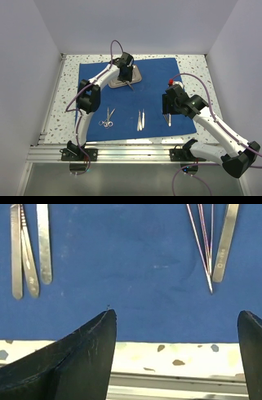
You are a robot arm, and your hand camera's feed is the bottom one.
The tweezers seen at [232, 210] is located 163 mm from the end effector's fingertips.
